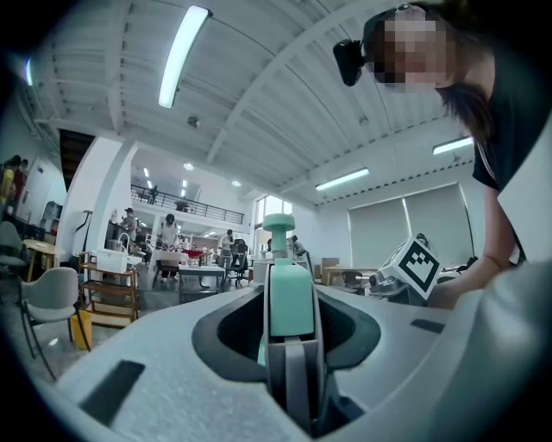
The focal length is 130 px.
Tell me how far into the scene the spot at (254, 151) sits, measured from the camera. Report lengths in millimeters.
Maybe 2319mm.

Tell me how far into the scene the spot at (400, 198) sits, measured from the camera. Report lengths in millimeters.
Maybe 2964mm.

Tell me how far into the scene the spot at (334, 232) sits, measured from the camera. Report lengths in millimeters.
Maybe 4289mm.

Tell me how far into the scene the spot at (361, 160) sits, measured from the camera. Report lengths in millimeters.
Maybe 2113mm.

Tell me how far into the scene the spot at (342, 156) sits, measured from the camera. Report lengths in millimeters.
Maybe 2265mm.

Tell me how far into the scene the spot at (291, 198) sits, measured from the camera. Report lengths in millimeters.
Maybe 3877mm.

